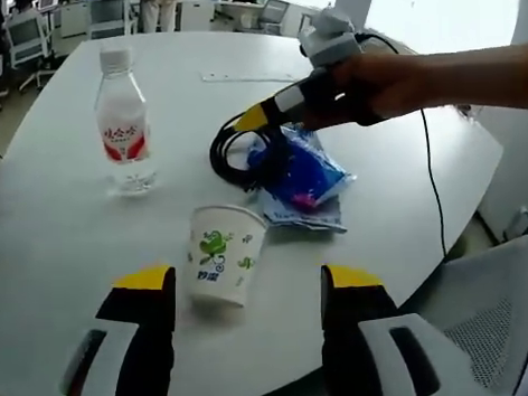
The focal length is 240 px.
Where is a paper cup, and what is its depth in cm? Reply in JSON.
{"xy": [225, 252], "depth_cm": 17.8}
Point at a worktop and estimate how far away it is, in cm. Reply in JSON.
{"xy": [52, 223], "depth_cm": 20.8}
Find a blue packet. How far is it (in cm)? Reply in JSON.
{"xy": [300, 170], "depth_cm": 30.9}
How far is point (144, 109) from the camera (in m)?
0.209
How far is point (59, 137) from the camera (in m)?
0.316
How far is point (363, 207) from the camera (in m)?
0.315
